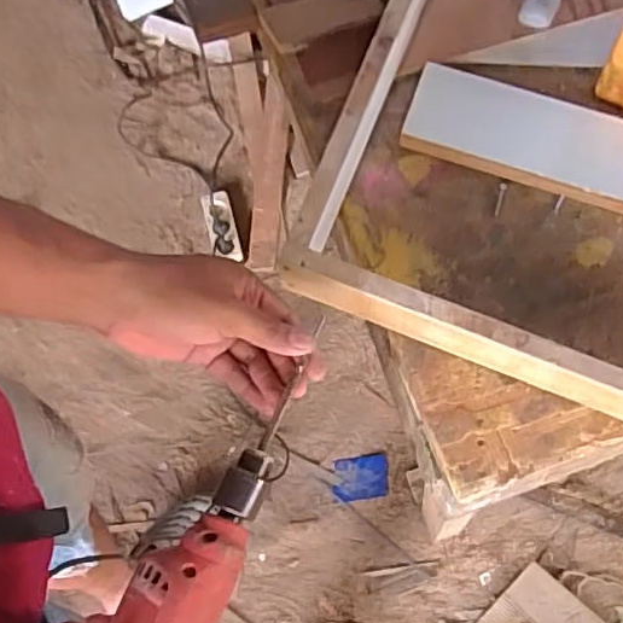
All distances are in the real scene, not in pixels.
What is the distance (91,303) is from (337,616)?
0.955 metres

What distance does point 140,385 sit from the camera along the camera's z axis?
59.10 inches

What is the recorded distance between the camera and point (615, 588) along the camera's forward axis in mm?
1176

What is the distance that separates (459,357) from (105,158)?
133.5 centimetres

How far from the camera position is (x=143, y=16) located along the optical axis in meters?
1.830

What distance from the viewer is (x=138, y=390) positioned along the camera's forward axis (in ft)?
4.908

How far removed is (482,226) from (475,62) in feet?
0.562

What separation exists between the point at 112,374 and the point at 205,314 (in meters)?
1.102

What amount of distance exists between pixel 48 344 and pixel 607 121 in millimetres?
1237

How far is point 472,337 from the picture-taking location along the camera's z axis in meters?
0.541

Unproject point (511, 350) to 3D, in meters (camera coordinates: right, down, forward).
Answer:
(0.156, 0.034, 0.531)

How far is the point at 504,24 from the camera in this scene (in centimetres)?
71.2

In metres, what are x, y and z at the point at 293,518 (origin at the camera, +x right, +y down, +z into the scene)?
(-0.031, 0.409, 1.315)

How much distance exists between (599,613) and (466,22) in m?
1.006

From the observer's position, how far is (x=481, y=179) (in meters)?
0.653

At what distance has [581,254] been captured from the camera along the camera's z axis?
2.023 feet

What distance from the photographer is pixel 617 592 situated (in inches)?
46.19

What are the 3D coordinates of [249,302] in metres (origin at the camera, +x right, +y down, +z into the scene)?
(-0.040, 0.000, 0.508)
